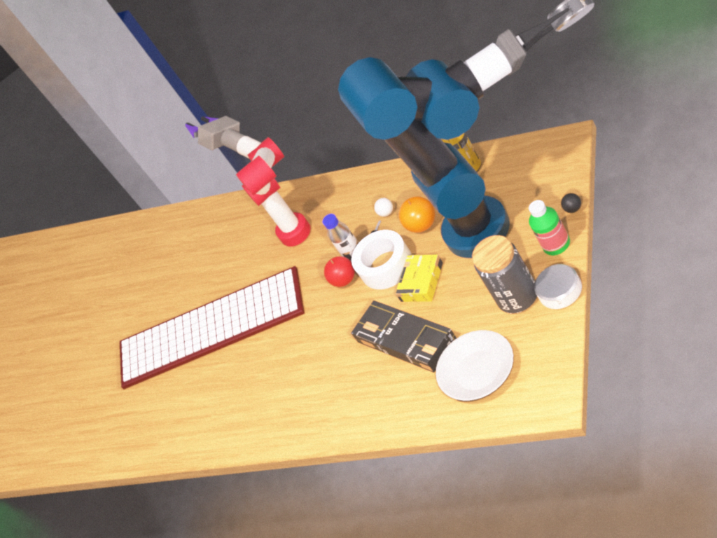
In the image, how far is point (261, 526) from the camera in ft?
11.682

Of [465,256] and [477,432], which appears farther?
[465,256]

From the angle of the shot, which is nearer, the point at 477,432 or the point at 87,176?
the point at 477,432

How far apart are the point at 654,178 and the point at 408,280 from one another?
1.151m

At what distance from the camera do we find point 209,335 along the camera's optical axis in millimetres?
2961

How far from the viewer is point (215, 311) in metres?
2.996

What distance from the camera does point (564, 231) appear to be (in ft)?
8.842

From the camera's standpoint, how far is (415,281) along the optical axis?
2788 mm

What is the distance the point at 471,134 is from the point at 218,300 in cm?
131.6

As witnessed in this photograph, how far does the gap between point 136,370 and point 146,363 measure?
26 millimetres

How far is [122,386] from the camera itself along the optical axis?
2987 mm

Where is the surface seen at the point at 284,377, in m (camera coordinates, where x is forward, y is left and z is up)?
(2.825, 0.149, -0.218)

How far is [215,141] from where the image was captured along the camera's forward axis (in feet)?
10.309

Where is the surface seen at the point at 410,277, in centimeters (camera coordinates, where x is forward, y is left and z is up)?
(280.1, -10.4, -1.6)

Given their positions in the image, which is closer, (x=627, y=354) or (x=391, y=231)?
(x=391, y=231)

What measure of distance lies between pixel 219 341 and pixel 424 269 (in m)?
0.472

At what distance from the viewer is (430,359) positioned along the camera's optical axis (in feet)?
8.695
